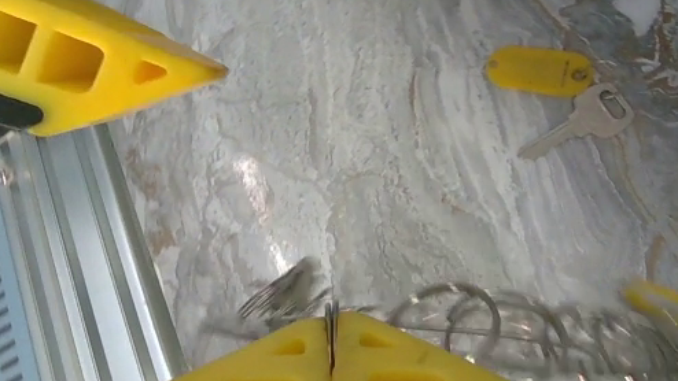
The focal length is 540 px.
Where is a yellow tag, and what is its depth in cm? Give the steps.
Location: (545, 71)
Edge pixels: (487, 65), (592, 76)
Size in the image = √((592 − 487)² + (76 − 65)²) = 106 px
Physical size ≈ 4.8 cm
Distance = focal length × physical size / size in the image = 540 × 4.8 / 106 = 24.5 cm
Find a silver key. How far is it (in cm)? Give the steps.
Location: (603, 113)
Edge pixels: (530, 159), (622, 98)
Size in the image = √((622 − 530)² + (159 − 98)²) = 110 px
Physical size ≈ 4.9 cm
Distance = focal length × physical size / size in the image = 540 × 4.9 / 110 = 24.1 cm
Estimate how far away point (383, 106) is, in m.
0.285
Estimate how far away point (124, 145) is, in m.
0.343
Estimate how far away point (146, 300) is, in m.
0.315
